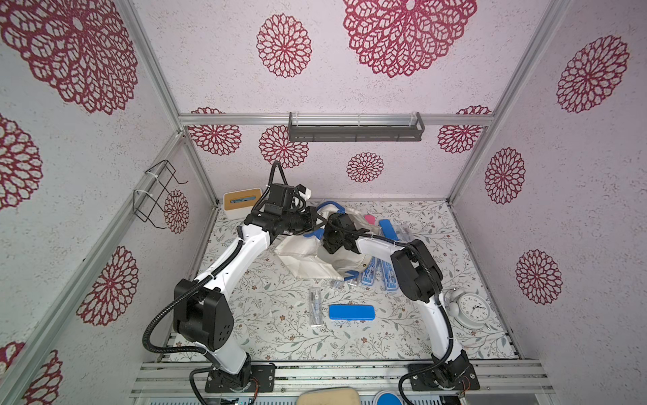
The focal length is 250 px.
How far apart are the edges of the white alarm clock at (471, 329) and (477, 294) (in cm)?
12.1
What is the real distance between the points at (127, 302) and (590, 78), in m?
1.39
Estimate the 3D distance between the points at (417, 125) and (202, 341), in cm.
95.5
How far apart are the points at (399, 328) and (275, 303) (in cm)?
44.4
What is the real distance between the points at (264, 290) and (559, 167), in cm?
101.6
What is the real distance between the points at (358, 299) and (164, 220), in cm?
75.9
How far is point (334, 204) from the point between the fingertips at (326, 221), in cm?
8.1
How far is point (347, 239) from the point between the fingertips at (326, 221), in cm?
9.2
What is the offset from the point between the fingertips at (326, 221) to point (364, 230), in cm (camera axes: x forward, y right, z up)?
0.2, 12.4, -3.0
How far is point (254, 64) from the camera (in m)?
0.82
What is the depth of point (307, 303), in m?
0.91
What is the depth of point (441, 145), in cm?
106.8
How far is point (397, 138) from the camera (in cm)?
89.5
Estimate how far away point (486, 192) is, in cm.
103.3
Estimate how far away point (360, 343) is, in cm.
82.5
